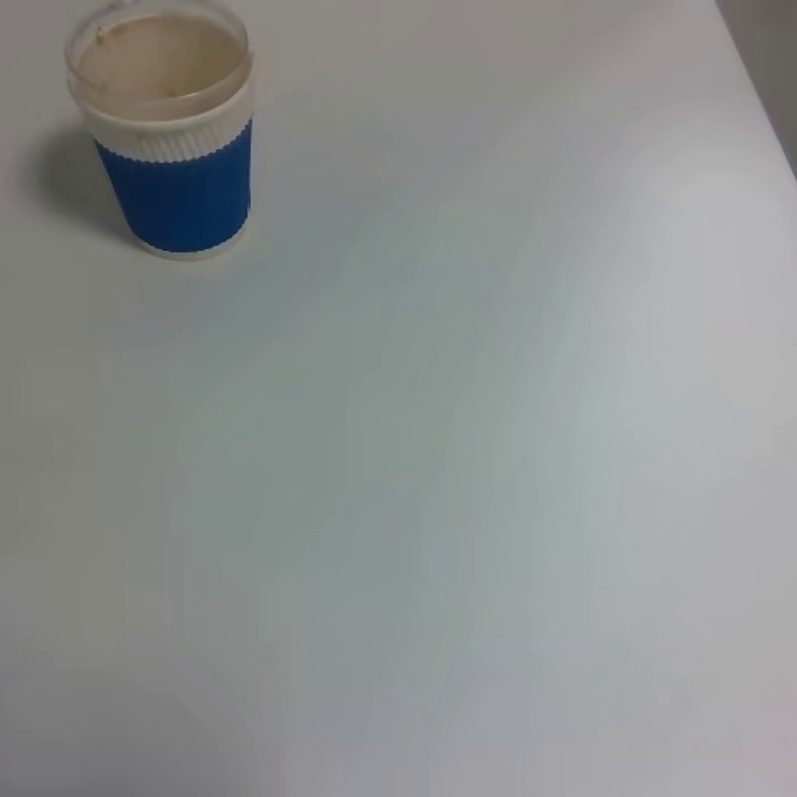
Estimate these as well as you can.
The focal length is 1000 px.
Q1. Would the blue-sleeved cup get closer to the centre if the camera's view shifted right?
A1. No

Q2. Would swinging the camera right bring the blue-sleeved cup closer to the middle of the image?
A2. No

